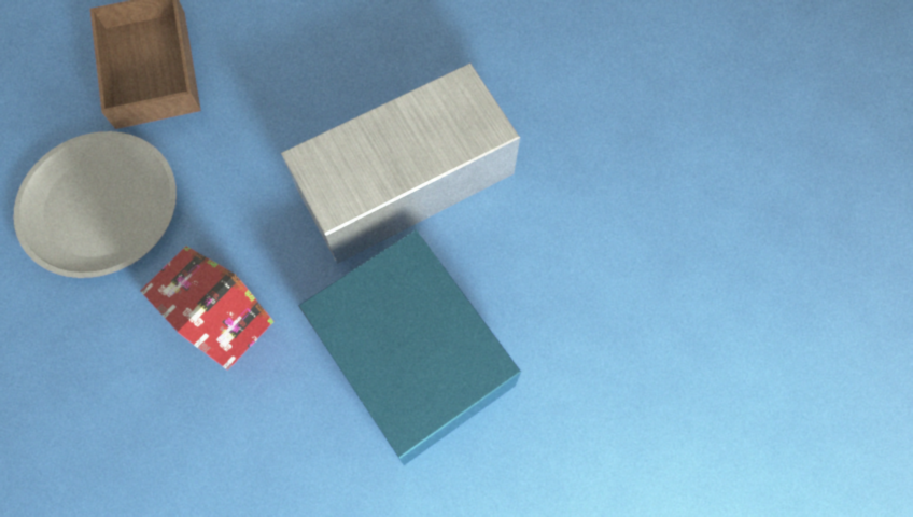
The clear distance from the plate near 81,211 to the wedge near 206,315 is 18 mm.
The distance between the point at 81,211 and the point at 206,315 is 217 mm.
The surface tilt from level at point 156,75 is 0 degrees.
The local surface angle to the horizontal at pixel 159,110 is 90 degrees.
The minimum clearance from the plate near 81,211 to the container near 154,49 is 8 mm.
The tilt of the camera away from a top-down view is 20 degrees.
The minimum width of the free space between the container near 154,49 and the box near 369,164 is 119 mm.
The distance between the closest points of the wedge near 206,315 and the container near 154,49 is 126 mm.
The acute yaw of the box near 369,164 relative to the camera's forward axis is 59 degrees.
